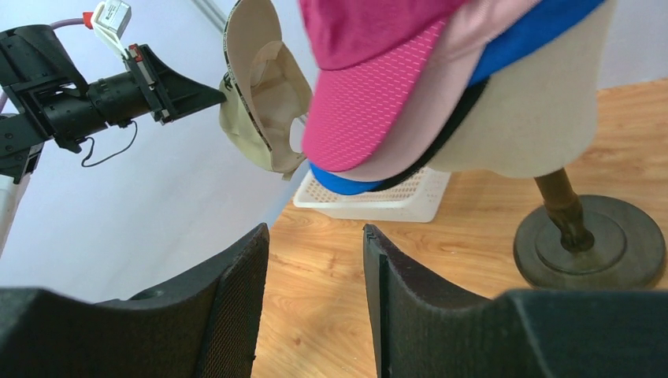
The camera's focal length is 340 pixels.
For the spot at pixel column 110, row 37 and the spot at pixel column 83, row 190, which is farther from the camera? the spot at pixel column 83, row 190
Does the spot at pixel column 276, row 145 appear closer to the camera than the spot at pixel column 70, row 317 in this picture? nope
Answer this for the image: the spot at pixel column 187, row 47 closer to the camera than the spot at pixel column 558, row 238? nope
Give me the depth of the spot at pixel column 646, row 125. 48.3 cm
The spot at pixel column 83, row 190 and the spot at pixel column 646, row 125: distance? 103.7 cm
